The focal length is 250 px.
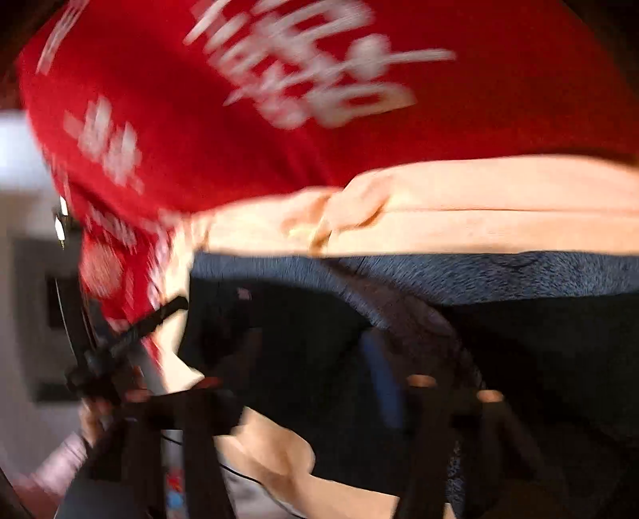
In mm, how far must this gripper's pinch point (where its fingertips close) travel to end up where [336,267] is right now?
99

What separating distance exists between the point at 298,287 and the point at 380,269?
0.270 feet

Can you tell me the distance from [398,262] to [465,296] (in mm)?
58

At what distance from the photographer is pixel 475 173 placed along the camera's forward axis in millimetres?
142

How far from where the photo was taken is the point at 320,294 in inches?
8.62

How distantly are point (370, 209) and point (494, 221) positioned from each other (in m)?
0.104

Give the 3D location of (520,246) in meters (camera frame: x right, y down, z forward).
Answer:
(0.141, -0.017, 0.123)

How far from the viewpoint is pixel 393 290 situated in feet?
0.600

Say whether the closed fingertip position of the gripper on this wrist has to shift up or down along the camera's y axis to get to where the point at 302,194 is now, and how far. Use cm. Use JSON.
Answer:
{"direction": "up", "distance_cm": 11.7}

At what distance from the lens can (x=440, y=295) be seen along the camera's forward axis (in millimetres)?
158

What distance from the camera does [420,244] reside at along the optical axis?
0.173m

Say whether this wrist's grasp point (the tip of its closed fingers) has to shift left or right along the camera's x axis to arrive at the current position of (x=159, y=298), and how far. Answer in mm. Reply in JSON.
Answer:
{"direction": "left", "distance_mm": 444}

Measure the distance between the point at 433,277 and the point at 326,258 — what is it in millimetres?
100

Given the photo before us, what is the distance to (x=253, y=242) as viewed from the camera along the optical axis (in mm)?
299

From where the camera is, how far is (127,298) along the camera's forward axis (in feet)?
3.443

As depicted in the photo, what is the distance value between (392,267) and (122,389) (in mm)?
260

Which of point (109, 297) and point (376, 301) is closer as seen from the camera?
point (376, 301)

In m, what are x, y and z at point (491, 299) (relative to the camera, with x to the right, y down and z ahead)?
(0.119, 0.019, 0.132)

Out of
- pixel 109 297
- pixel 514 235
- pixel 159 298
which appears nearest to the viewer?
pixel 514 235

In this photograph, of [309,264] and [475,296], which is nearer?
[475,296]

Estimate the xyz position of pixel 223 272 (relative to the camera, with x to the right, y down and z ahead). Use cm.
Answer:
(-12.4, 0.2, 31.9)

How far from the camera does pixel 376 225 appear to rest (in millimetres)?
198

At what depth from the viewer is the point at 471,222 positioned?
0.148 meters

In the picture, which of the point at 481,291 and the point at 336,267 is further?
the point at 336,267

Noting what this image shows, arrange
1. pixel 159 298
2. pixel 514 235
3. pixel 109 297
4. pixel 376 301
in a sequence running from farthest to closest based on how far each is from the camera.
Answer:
pixel 109 297
pixel 159 298
pixel 376 301
pixel 514 235

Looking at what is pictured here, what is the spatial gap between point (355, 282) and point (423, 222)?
7.4 cm

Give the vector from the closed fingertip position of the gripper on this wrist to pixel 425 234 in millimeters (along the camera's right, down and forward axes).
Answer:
(84, -64, 42)
